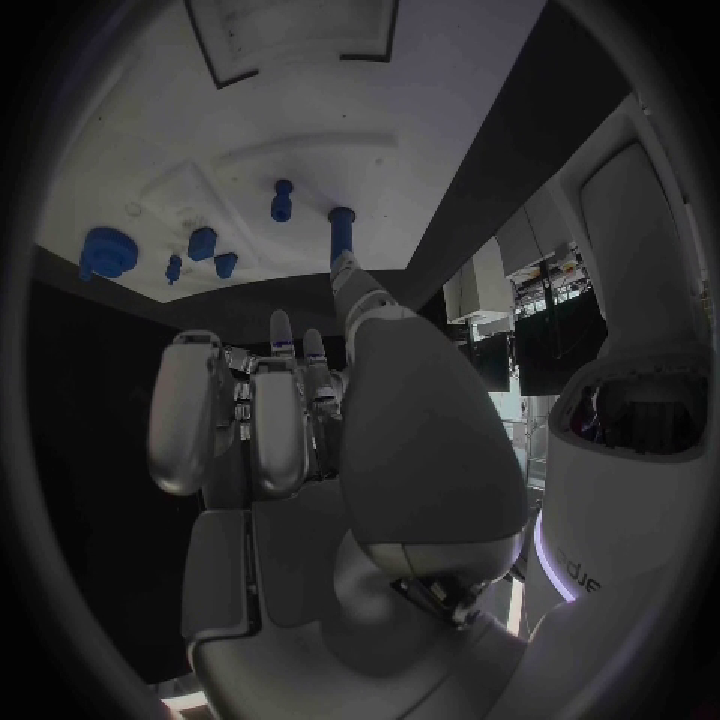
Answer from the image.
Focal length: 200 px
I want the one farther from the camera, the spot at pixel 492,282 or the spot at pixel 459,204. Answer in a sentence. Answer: I think the spot at pixel 492,282.
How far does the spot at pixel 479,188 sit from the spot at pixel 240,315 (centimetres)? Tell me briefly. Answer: Looks like 41.9 cm.
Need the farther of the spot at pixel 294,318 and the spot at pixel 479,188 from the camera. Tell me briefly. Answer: Looks like the spot at pixel 294,318.
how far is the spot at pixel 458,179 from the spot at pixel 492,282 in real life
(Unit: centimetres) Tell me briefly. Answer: Straight line: 162.0 cm.
